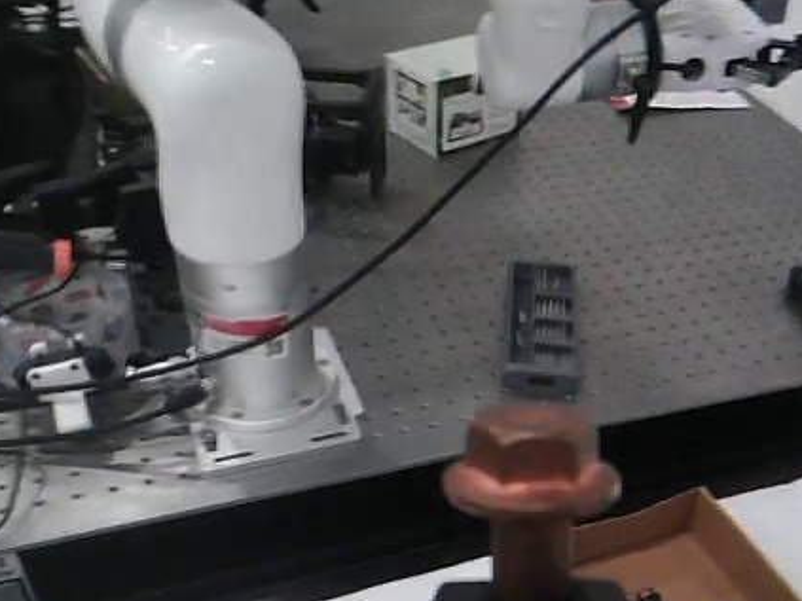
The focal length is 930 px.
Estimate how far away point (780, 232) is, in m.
1.04
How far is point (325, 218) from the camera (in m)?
0.97
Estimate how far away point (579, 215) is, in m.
1.03
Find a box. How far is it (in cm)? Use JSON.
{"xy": [440, 114], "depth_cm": 107.1}
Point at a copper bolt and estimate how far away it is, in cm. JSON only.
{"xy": [529, 474], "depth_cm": 9.8}
